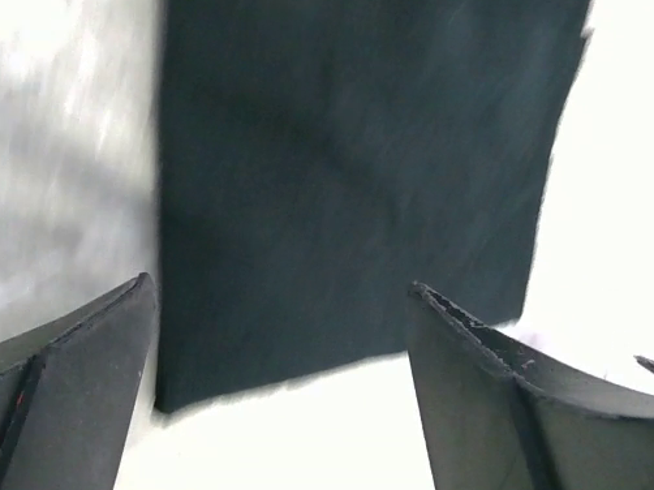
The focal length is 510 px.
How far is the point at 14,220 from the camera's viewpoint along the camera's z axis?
0.190 m

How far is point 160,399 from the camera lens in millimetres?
264

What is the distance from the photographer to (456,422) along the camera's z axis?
0.343 feet

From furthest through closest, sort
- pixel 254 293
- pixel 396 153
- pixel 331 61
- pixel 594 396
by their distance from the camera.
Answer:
pixel 396 153, pixel 254 293, pixel 331 61, pixel 594 396

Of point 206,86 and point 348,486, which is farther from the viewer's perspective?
point 348,486

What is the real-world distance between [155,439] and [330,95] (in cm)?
20.3

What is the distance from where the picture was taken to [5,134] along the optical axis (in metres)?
0.178

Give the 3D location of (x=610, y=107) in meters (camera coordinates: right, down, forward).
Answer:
(0.244, -0.119, 0.446)

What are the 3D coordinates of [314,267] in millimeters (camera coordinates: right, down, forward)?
(-7, 13, 287)

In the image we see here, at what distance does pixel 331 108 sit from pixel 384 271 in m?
0.113

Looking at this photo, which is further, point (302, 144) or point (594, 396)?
point (302, 144)

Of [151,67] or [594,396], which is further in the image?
[151,67]

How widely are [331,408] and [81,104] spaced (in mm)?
255

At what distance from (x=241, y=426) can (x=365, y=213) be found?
5.83 inches

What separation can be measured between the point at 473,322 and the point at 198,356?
18.6cm

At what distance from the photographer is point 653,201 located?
1.907ft

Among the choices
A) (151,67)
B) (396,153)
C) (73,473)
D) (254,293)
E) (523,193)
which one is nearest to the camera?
(73,473)

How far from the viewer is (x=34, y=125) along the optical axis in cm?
18.2

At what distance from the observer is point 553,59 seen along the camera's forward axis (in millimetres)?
353

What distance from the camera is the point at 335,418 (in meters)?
0.363

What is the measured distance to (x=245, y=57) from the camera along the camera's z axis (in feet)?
0.723

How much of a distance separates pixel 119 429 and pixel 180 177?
0.423ft

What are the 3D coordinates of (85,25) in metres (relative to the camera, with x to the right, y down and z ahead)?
(-0.089, -0.081, 0.181)
